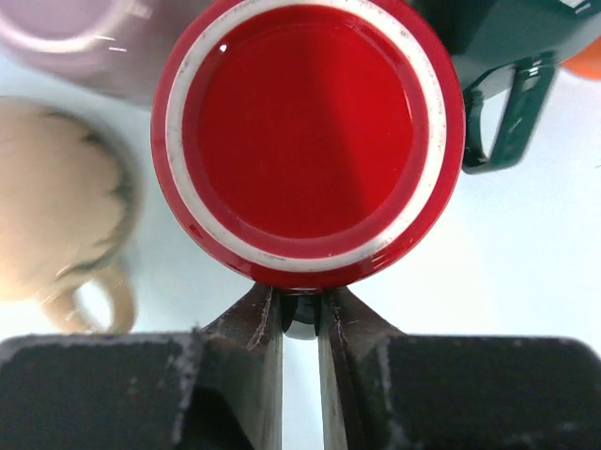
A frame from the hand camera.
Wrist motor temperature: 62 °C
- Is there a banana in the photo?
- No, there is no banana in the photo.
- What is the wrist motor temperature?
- 62 °C
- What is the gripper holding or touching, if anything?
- It appears to be gripping a red mug by its handle.
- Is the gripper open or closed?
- Mostly closed
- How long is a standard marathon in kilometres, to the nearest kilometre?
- About 42 kilometres
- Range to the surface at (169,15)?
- 141 mm.
